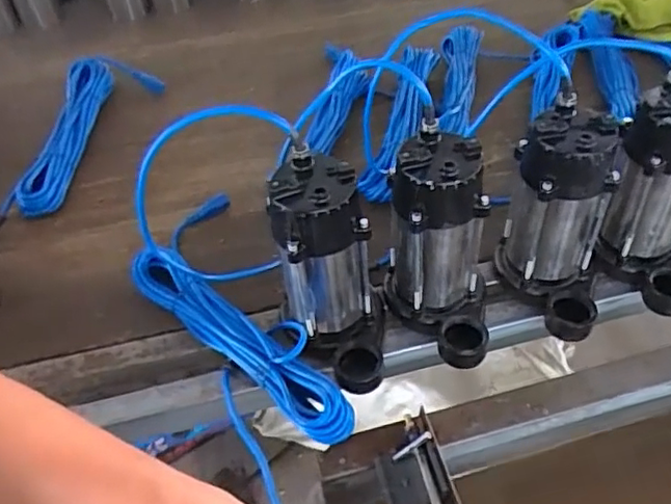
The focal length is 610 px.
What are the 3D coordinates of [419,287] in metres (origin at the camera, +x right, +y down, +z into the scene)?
(0.096, 0.040, 0.704)

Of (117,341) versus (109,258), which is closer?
(117,341)

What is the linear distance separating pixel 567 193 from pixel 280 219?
1.006ft

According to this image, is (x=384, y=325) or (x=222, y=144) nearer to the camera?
(x=384, y=325)

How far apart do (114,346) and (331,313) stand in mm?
282

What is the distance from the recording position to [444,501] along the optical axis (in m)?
0.602

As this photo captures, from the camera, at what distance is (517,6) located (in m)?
1.450

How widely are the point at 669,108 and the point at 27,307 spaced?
2.819 ft

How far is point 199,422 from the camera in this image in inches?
28.50

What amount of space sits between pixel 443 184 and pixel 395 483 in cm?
30.8

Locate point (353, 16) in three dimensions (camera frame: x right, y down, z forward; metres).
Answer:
(0.040, -0.510, 1.311)

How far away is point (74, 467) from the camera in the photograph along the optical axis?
357mm

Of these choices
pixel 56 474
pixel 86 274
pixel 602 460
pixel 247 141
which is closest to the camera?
pixel 56 474

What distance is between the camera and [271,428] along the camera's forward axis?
4.911ft

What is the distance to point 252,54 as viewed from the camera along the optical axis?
4.216ft

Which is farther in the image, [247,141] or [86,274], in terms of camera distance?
[247,141]

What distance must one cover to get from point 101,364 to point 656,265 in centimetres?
70.5

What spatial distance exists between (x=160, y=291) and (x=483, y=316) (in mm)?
404

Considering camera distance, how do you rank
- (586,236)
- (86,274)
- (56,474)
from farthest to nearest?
(86,274) → (586,236) → (56,474)

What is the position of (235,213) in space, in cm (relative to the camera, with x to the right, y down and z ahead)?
(-15.0, -5.8, 92.2)

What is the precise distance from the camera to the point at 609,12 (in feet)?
3.740

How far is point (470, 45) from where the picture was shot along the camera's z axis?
1.117 meters

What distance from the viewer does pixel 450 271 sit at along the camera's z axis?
0.725 meters
